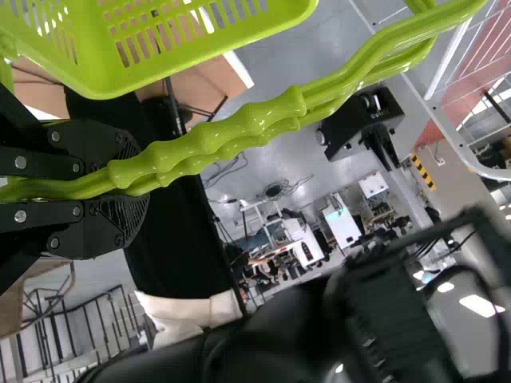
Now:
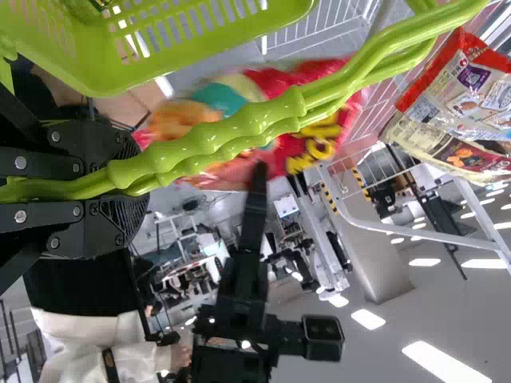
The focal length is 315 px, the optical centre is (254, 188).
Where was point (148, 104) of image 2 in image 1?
[224, 88]
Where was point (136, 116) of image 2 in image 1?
[214, 101]
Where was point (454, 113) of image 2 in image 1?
out of view
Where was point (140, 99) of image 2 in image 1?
[215, 84]
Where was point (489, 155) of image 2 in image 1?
out of view
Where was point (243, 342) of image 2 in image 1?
hidden
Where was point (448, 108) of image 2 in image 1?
out of view
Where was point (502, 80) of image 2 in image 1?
out of view
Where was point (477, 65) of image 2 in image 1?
out of view
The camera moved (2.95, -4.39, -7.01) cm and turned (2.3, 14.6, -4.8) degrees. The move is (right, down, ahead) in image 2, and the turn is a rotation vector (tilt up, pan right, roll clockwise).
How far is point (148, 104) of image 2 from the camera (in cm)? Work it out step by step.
Match in image 1: (224, 88)
Lens distortion: small
With the camera's turn undone = (224, 88) rotated by (-2.3, -14.6, 4.8) degrees = (149, 91)
Shift in y = 91 - 104 = -13 px
Pixels from centre = 91 - 188 = -97 px
Depth = (focal length * move down - pixels from centre * move ahead) / shift = (315 * (-4.39) - (-97) * (-7.01)) / (-13) = (-1382.85 - 679.97) / (-13) = -2062.82 / (-13) = 158.7 cm
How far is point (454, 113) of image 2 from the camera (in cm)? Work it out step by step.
Match in image 1: out of view, so can't triangulate
Depth: about 42.4 cm
